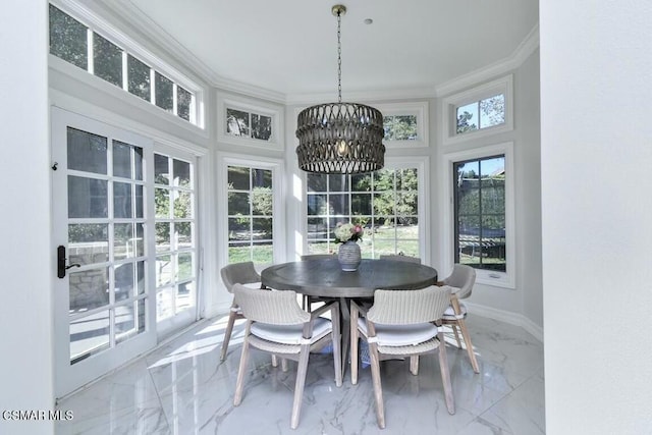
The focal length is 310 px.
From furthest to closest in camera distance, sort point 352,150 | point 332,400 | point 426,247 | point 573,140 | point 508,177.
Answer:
1. point 426,247
2. point 508,177
3. point 352,150
4. point 332,400
5. point 573,140

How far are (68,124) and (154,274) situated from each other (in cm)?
141

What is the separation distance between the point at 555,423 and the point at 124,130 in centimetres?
313

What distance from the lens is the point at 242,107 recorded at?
412 centimetres

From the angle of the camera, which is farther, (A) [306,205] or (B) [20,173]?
(A) [306,205]

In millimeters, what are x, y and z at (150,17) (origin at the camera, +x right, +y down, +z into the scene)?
(-1545, -1756, 2713)

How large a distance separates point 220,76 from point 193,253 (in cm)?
218

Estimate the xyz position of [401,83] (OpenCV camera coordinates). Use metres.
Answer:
(0.99, -1.76, 4.03)

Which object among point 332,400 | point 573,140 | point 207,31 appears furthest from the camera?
point 207,31

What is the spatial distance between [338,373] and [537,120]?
2955 millimetres

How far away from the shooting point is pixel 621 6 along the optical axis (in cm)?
50

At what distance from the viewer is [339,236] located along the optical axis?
8.54 ft

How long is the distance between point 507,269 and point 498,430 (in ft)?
7.14

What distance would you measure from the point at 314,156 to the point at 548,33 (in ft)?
6.32

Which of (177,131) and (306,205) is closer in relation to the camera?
(177,131)

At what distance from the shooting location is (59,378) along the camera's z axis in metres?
2.06

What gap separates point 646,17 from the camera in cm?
47

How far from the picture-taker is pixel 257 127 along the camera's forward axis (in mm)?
4266

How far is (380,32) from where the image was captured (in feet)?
9.62

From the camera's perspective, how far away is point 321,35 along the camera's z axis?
9.71 feet

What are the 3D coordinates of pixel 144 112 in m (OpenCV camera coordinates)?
(-1.65, -0.95, 2.79)

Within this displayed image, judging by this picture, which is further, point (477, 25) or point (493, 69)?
point (493, 69)

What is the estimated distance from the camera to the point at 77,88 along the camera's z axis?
2176 millimetres
